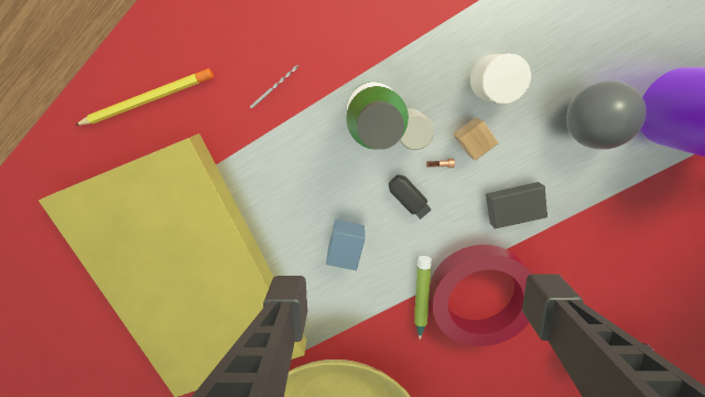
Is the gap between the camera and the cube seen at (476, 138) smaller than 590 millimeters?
yes
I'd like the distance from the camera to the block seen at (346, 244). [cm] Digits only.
37.0
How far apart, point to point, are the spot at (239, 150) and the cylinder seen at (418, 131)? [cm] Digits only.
16.7
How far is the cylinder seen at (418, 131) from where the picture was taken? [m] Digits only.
0.323
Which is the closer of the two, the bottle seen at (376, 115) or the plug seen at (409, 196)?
bottle
